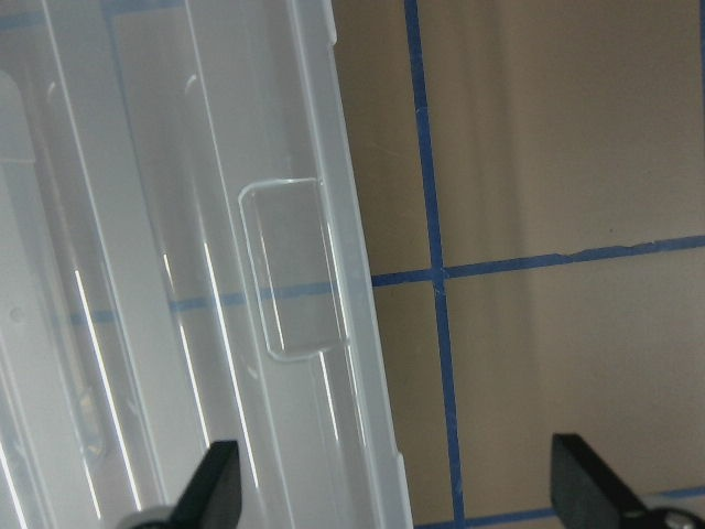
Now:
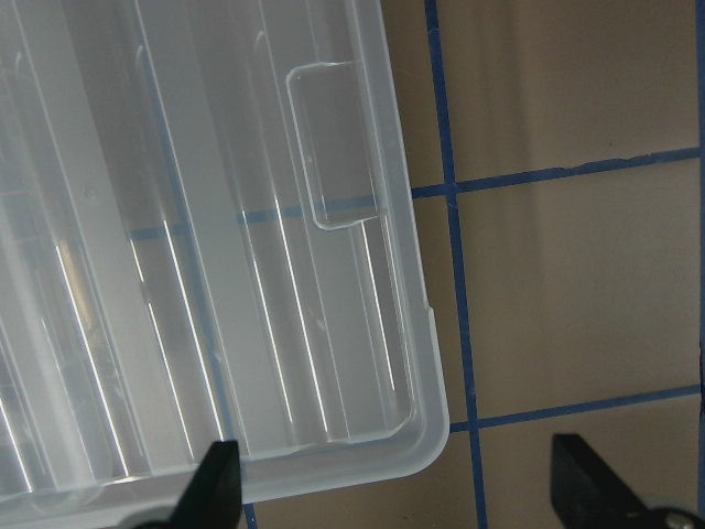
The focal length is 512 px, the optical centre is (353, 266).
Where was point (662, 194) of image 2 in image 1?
[667, 284]
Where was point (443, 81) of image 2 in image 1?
[431, 161]
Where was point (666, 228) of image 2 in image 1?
[672, 320]
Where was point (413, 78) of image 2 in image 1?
[399, 158]
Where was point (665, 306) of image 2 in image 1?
[671, 403]
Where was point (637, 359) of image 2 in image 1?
[639, 458]
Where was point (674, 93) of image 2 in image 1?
[680, 178]
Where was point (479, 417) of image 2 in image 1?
[467, 516]
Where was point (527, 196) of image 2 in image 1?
[520, 284]
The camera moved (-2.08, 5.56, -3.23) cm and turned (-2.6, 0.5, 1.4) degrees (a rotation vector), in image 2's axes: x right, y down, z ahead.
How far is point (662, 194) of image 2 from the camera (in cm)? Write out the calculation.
Match in image 1: (667, 284)
Lens distortion: small
With the camera's turn undone = (667, 284) rotated by (2.6, -0.5, -1.4) degrees = (661, 253)
Shift in y = 253 - 194 = 59 px
Pixels from centre = 253 - 266 = -13 px
Depth = (focal length * move down - pixels from centre * move ahead) / shift = (512 * 5.56 - (-13) * (-3.23)) / 59 = (2846.72 - 41.99) / 59 = 2804.73 / 59 = 47.5 cm
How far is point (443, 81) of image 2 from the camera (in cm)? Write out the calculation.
Match in image 1: (431, 161)
Lens distortion: small
With the camera's turn undone = (431, 161) rotated by (2.6, -0.5, -1.4) degrees = (424, 135)
Shift in y = 135 - 81 = 54 px
Pixels from centre = 135 - 266 = -131 px
Depth = (focal length * move down - pixels from centre * move ahead) / shift = (512 * 5.56 - (-131) * (-3.23)) / 54 = (2846.72 - 423.13) / 54 = 2423.59 / 54 = 44.9 cm
